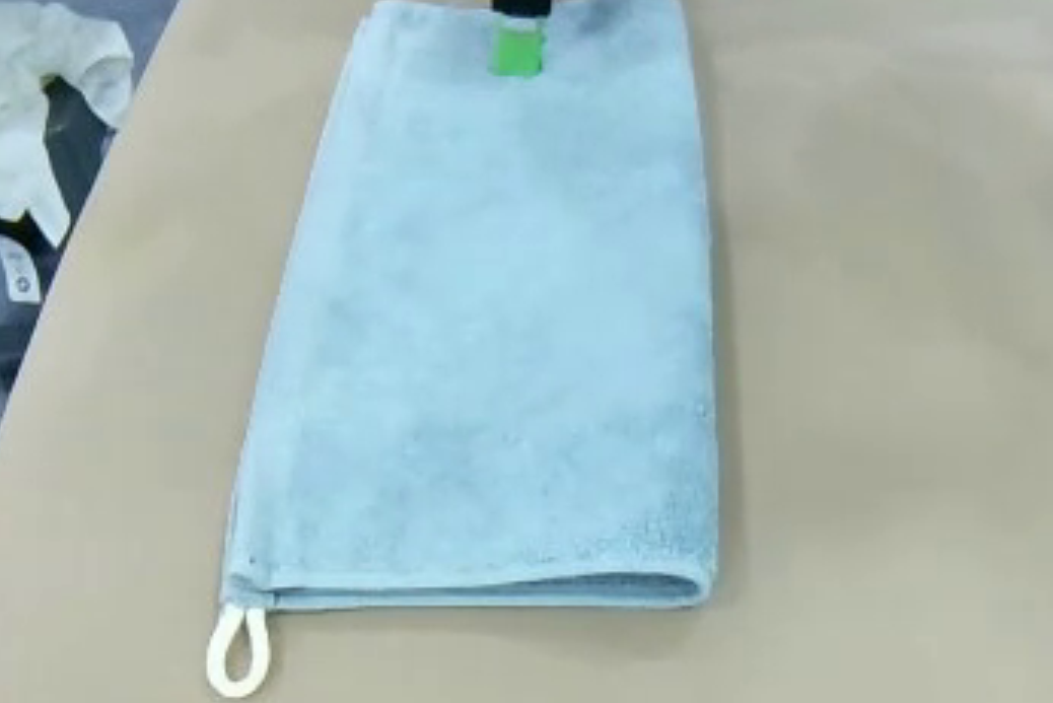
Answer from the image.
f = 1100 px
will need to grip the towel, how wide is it 17.8 centimeters.
